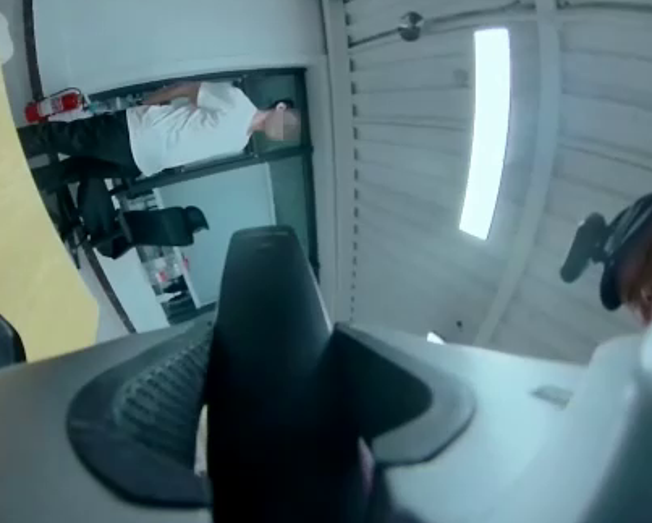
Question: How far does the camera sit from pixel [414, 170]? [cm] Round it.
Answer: 210 centimeters.

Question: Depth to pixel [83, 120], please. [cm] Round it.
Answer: 57 centimeters.

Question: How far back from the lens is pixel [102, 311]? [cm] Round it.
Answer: 171 centimeters.

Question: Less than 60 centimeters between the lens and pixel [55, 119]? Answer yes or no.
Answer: No.

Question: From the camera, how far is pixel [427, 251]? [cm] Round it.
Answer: 234 centimeters.

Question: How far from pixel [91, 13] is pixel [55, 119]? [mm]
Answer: 895 millimeters.

